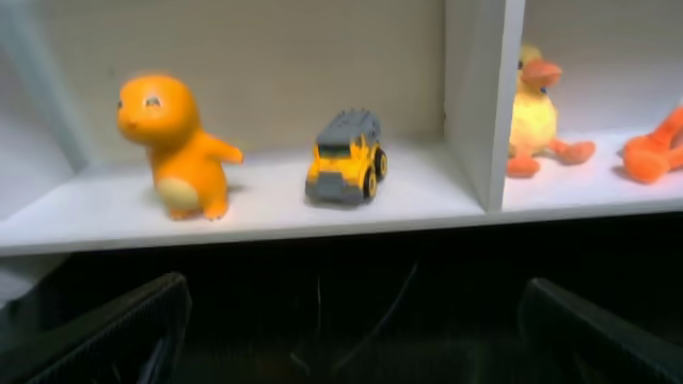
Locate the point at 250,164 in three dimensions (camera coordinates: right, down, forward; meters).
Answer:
(-0.108, -0.037, 0.449)

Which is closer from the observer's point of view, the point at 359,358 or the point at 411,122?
the point at 359,358

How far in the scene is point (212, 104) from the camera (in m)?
0.467

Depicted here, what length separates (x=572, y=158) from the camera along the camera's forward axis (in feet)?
1.121

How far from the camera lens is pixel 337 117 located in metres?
0.339

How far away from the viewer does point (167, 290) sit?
89mm

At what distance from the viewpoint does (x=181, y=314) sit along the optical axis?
0.096 m

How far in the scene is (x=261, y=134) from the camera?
1.588ft

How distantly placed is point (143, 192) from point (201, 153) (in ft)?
0.504

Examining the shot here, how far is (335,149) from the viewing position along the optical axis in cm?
30.7

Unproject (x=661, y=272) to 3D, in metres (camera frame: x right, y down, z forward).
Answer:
(0.324, 0.079, 0.339)

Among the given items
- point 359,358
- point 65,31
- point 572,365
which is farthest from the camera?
point 65,31

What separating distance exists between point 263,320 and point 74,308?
235mm

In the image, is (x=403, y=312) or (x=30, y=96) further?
(x=30, y=96)

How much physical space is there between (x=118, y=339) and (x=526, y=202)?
0.314 m

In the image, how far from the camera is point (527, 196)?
307 millimetres

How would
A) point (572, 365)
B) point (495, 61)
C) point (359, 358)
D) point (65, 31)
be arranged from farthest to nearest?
point (65, 31) → point (359, 358) → point (495, 61) → point (572, 365)

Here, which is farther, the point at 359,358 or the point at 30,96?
the point at 30,96

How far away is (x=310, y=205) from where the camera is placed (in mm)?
342

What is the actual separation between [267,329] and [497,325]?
0.215 metres

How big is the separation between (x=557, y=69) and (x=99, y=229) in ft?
1.537

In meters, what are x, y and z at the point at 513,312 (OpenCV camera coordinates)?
(0.167, 0.111, 0.320)

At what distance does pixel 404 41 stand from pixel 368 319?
323mm
